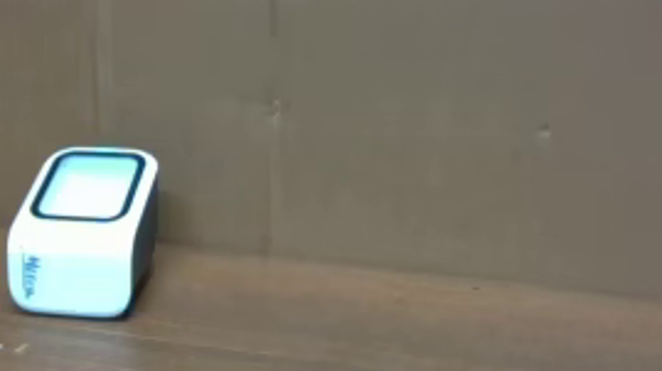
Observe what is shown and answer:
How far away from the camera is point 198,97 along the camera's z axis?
24.82 inches

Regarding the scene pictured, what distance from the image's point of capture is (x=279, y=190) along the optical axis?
641 millimetres

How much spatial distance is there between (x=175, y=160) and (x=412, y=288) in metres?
0.214

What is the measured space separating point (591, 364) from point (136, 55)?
395 millimetres

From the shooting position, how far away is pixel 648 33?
56.5cm

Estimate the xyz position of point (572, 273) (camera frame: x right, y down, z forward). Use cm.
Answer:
(17.3, 6.7, 62.0)

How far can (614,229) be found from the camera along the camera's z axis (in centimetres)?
60.5

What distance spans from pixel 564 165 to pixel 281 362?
249 millimetres

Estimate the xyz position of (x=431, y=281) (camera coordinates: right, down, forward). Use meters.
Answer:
(0.074, 0.074, 0.625)

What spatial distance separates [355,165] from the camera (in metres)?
0.624

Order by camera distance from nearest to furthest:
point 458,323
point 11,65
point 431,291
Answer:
point 458,323 < point 431,291 < point 11,65

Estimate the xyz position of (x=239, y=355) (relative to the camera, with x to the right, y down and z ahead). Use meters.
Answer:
(-0.058, 0.108, 0.499)

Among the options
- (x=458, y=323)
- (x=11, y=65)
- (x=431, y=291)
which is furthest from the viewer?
(x=11, y=65)

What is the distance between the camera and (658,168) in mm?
588

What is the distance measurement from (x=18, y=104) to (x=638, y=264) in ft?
1.647

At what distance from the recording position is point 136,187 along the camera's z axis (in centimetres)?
56.4

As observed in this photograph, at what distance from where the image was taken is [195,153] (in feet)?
2.117

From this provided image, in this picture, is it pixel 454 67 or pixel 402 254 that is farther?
pixel 402 254

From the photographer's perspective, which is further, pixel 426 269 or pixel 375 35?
pixel 426 269

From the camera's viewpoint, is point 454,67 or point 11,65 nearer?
point 454,67

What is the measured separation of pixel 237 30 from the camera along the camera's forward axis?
60.9 centimetres

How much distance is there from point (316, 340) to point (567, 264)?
207 mm

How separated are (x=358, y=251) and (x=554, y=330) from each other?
16.0 centimetres
